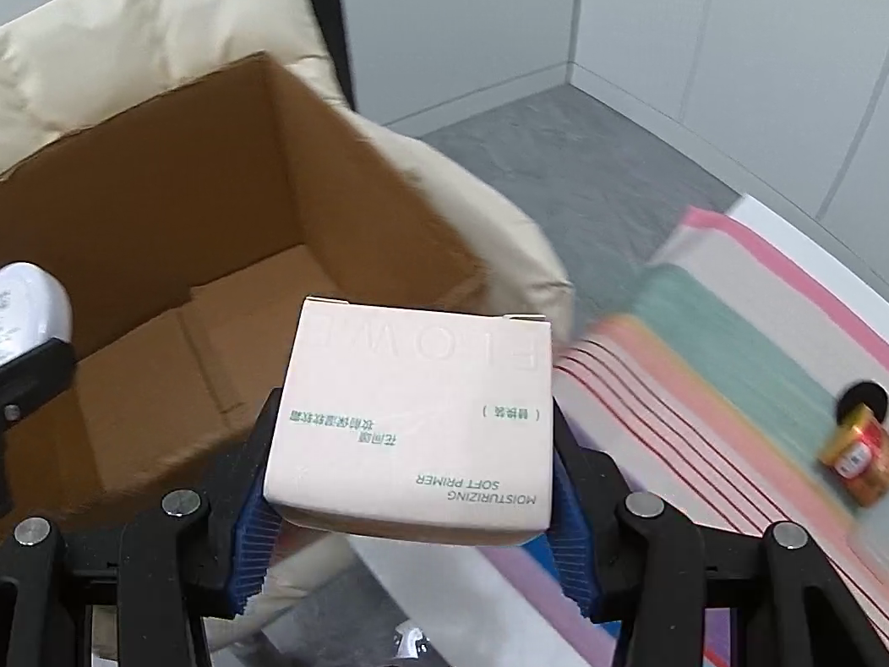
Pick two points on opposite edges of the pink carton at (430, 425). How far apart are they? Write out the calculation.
Physical size ~ 5.1 cm
Opposite edges: (278, 412), (552, 436)
Size in pixels = sqrt((552 - 278)**2 + (436 - 412)**2) = 275 px
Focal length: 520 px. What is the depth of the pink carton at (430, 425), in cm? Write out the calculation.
Distance from the camera = focal length * physical size / size in pixels = 520 * 5.1 / 275 = 9.6 cm
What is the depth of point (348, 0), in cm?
101.4
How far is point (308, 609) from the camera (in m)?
0.63
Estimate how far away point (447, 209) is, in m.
0.42
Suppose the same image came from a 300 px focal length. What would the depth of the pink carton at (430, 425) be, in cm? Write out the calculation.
Distance from the camera = focal length * physical size / size in pixels = 300 * 5.1 / 275 = 5.6 cm
